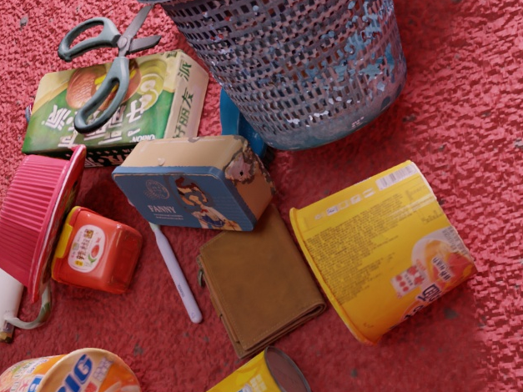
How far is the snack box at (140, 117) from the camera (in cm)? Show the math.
Opposite edges: (26, 129), (205, 96)
Physical size across the view ≈ 22.4 cm
Size in the image = √((205 − 26)² + (129 − 96)²) = 182 px
Focal length ≈ 770 px
Distance from the camera = focal length × physical size ÷ size in the image = 770 × 22.4 ÷ 182 = 94.8 cm
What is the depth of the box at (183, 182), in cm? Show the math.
Opposite edges: (113, 180), (272, 180)
Physical size across the view ≈ 16.6 cm
Size in the image = 272 − 113 = 159 px
Distance from the camera = focal length × physical size ÷ size in the image = 770 × 16.6 ÷ 159 = 80.4 cm
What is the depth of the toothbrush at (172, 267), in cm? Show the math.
Opposite edges: (154, 223), (199, 323)
Physical size across the view ≈ 12.3 cm
Size in the image = √((199 − 154)² + (323 − 223)²) = 110 px
Distance from the camera = focal length × physical size ÷ size in the image = 770 × 12.3 ÷ 110 = 86.1 cm
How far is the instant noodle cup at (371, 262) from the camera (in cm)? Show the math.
Opposite edges: (347, 187), (420, 310)
Physical size across the view ≈ 12.1 cm
Size in the image = √((420 − 347)² + (310 − 187)²) = 143 px
Distance from the camera = focal length × physical size ÷ size in the image = 770 × 12.1 ÷ 143 = 65.2 cm
